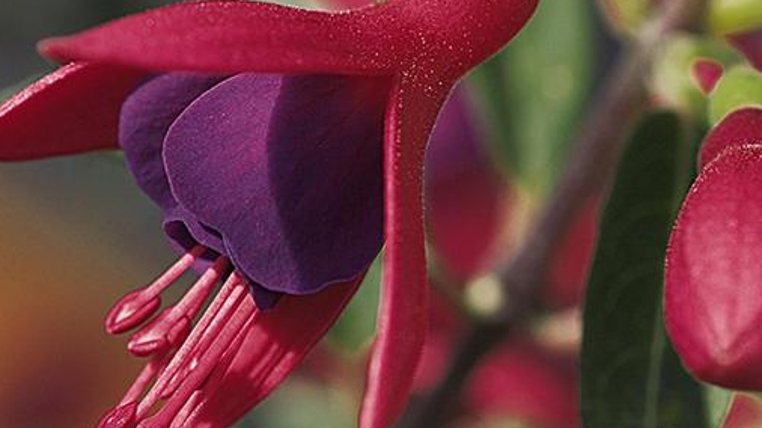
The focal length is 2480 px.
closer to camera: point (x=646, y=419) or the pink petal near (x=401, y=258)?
the pink petal near (x=401, y=258)

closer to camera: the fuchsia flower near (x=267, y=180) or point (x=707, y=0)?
the fuchsia flower near (x=267, y=180)

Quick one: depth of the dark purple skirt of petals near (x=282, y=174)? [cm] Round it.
roughly 17 centimeters

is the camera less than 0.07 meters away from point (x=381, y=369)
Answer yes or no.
no

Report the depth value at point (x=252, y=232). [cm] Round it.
roughly 17 centimeters

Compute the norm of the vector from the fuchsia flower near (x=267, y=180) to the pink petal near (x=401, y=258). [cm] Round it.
roughly 2 centimeters

